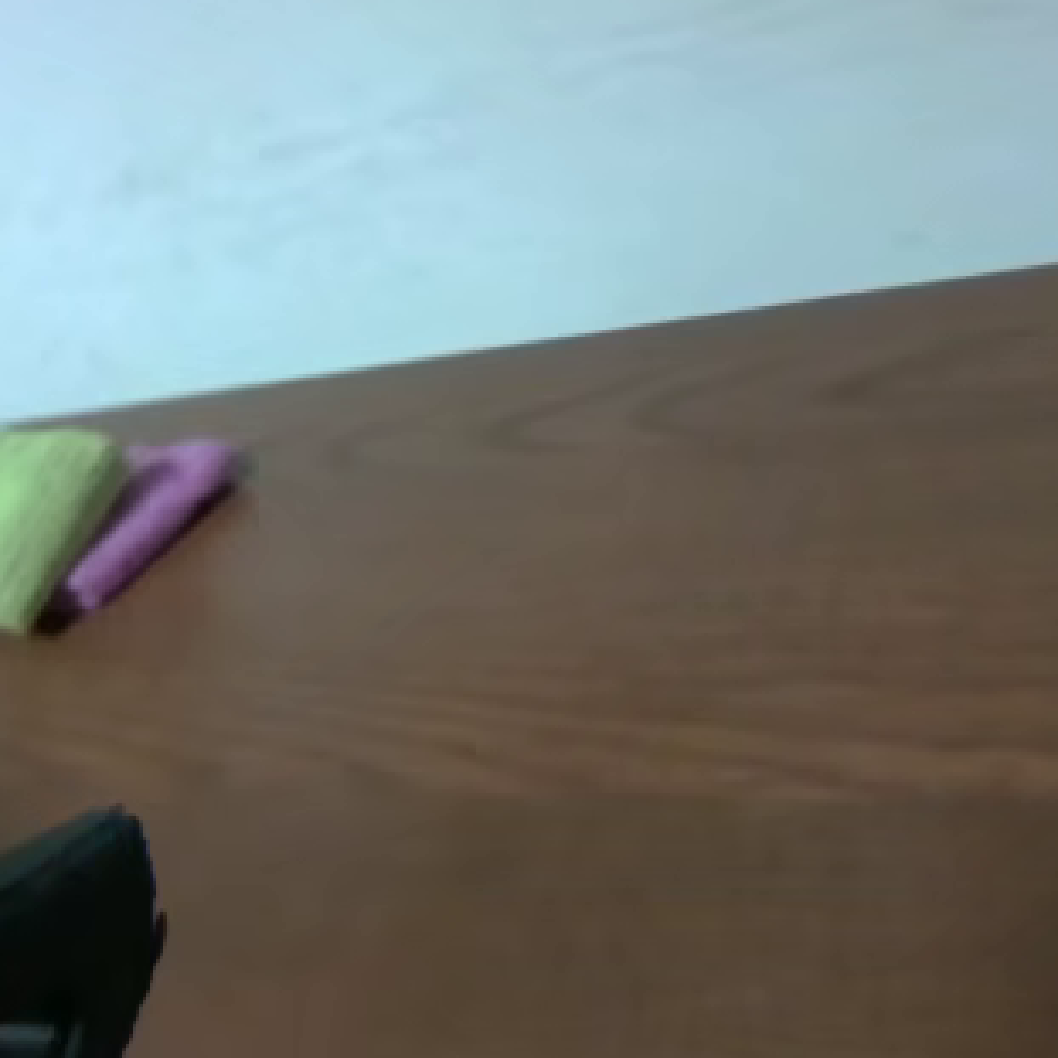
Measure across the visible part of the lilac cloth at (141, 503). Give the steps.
Real span: about 11.3 cm
Edge pixels: (66, 580), (205, 440)
Span in the image = sqrt((205 - 66)^2 + (580 - 440)^2) = 197 px
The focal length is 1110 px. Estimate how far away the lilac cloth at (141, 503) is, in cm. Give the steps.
Depth = focal length * real span / span in the image = 1110 * 11.3 / 197 = 63.7 cm
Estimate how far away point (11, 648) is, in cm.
58.0
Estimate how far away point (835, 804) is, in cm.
34.1
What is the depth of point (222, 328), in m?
0.81
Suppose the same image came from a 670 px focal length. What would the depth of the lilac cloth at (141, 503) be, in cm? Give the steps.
Depth = focal length * real span / span in the image = 670 * 11.3 / 197 = 38.4 cm
